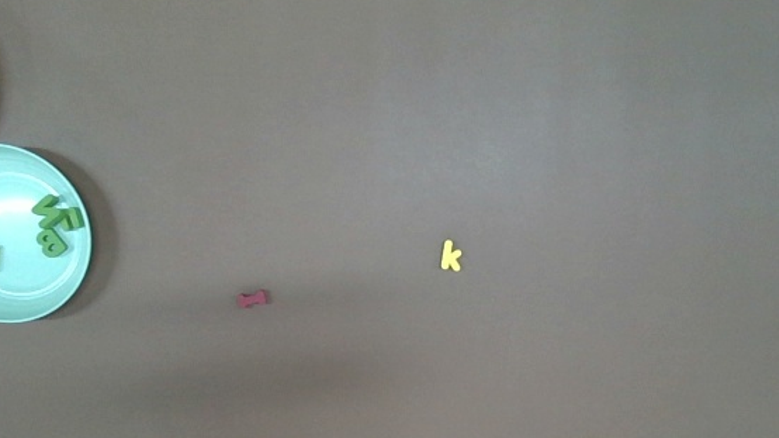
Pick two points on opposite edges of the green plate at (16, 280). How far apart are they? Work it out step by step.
Real span ≈ 19.4 cm
Edges: (15, 147), (15, 321)
Span in pixels = 321 − 147 = 174 px
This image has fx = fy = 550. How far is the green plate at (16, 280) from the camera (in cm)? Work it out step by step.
Distance from the camera = focal length × real span ÷ span in pixels = 550 × 19.4 ÷ 174 = 61.3 cm
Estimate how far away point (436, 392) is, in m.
0.657
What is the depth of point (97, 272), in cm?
63.1
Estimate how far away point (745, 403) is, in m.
0.662
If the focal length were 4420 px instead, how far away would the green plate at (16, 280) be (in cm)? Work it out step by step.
Distance from the camera = focal length × real span ÷ span in pixels = 4420 × 19.4 ÷ 174 = 492.8 cm
